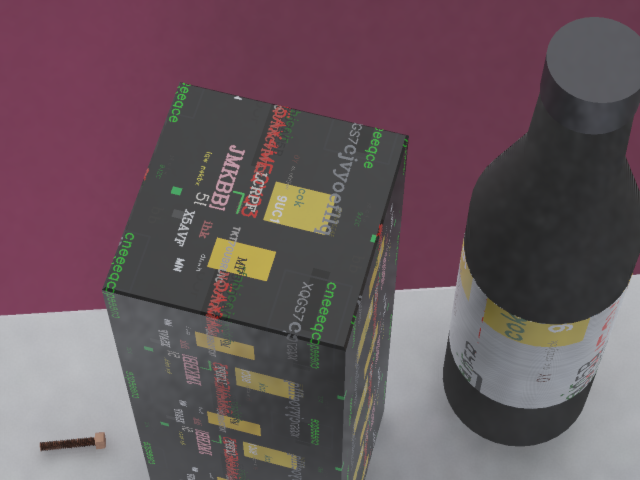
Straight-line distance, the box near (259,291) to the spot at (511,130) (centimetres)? about 128.1 centimetres
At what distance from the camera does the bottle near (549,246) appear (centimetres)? about 54.1 centimetres
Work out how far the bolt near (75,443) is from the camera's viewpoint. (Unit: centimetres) about 67.2 centimetres
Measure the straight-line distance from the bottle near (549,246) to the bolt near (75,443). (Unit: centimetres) about 22.9 centimetres
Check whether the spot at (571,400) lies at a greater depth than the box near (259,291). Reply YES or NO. YES
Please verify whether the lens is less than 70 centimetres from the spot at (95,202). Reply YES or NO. NO
